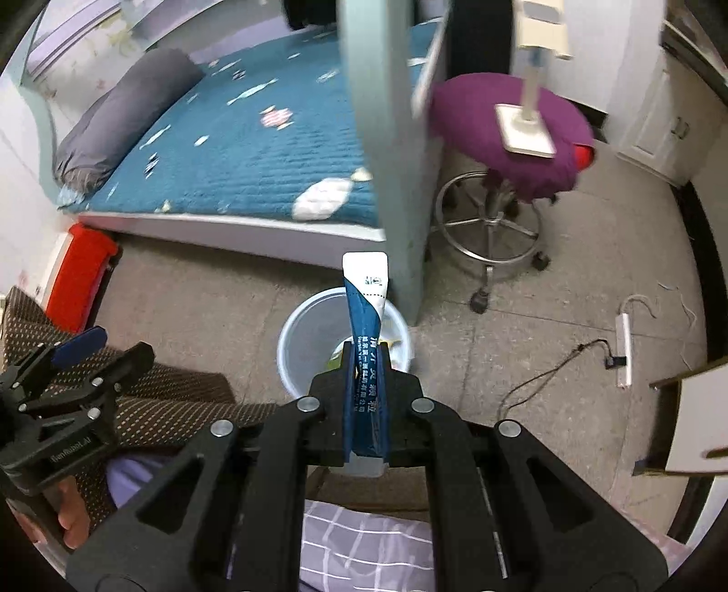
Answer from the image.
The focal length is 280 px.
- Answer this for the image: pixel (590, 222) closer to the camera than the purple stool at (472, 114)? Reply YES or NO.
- NO
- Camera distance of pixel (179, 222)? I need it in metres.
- 0.552 metres
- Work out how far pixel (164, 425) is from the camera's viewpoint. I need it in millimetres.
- 315 millimetres
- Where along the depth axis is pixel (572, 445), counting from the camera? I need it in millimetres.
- 515 millimetres
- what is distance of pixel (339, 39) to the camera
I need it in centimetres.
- 81.2 centimetres
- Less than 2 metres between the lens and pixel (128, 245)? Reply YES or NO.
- YES
